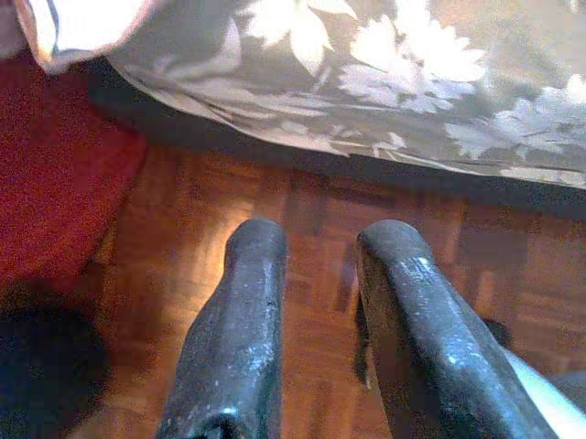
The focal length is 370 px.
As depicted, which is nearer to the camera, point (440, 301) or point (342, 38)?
point (440, 301)

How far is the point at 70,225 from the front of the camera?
0.583m

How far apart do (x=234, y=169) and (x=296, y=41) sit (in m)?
0.417

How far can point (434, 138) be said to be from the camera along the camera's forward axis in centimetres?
38.1

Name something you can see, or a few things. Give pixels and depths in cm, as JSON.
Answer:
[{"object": "wooden parquet floor", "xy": [302, 210], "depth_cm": 67.5}]

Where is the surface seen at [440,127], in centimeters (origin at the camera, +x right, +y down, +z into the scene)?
(14.4, -8.9, 35.5)

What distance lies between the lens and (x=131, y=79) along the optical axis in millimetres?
400

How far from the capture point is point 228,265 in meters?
0.077

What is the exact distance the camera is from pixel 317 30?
0.277 meters

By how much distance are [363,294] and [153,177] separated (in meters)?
0.664

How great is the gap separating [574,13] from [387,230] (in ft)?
0.910

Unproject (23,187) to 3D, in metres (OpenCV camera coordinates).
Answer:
(-0.343, -0.039, 0.464)

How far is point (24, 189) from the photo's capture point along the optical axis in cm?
46.5

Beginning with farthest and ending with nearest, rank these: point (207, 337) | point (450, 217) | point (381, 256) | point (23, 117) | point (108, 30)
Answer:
point (450, 217) > point (23, 117) > point (108, 30) > point (381, 256) > point (207, 337)

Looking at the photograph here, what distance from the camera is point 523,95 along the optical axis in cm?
28.8

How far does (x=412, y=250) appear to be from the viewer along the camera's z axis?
0.255ft

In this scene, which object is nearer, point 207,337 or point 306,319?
point 207,337
